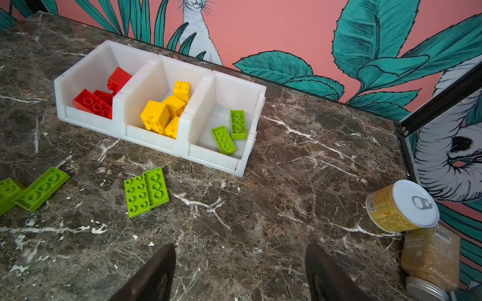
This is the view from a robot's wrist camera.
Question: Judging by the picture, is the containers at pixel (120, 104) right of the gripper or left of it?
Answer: Left

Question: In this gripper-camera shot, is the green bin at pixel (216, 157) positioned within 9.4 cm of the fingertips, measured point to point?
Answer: Nope

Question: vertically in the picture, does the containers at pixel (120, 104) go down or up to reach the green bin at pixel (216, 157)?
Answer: Down

